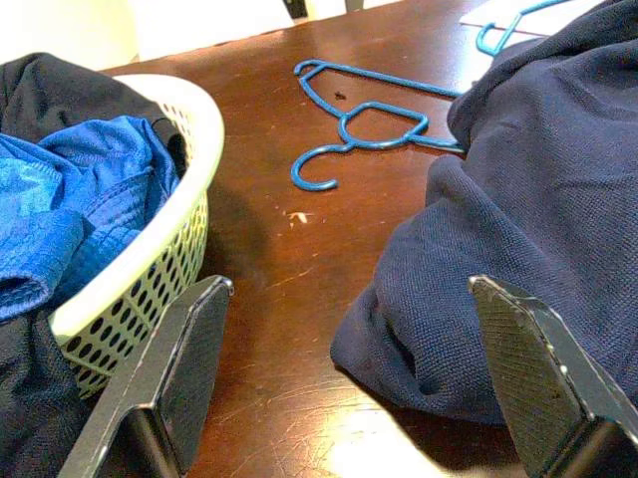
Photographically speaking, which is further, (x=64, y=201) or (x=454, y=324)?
(x=64, y=201)

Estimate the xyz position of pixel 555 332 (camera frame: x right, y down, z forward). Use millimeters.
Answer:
(45, 18, 77)

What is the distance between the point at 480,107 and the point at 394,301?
0.553ft

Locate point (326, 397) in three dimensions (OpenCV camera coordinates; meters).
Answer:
(0.003, 0.085, 0.216)

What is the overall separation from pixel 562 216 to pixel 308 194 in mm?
202

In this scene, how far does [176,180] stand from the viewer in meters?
0.29

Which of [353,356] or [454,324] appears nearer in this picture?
[454,324]

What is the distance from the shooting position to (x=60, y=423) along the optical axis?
15.6cm

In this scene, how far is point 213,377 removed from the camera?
9.3 centimetres

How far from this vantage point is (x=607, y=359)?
0.455ft

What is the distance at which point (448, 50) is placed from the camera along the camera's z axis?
450 millimetres

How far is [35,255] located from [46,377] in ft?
0.15

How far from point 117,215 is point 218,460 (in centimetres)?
15.0

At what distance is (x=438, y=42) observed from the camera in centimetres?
46.9

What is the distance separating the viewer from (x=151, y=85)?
32.6 centimetres

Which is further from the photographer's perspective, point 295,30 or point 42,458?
point 295,30

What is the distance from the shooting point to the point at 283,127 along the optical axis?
0.42 metres
